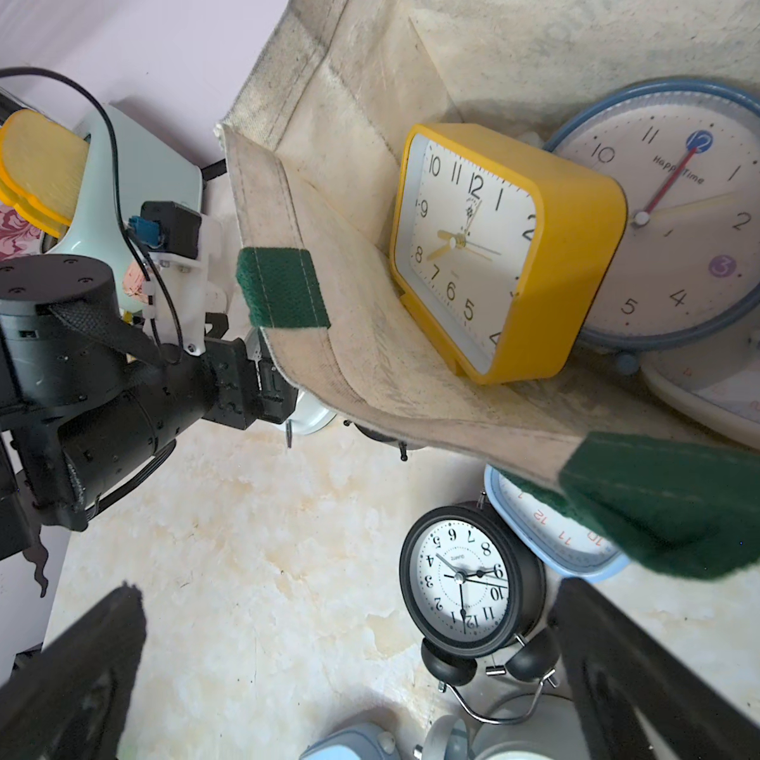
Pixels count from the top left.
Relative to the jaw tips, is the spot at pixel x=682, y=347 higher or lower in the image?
Higher
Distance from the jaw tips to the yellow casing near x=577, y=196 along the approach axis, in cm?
12.5 centimetres
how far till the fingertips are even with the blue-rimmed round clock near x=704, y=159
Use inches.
6.6 inches
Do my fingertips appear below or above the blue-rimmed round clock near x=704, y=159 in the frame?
Below
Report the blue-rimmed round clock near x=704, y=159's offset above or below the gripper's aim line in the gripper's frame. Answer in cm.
Up by 7.9 centimetres
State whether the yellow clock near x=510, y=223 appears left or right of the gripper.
Right
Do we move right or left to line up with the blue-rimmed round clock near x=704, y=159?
Right
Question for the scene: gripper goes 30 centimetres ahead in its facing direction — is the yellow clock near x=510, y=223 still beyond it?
Nope
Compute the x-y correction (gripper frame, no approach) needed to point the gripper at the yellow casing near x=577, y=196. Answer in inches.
Right by 3.7 inches, then up by 2.7 inches
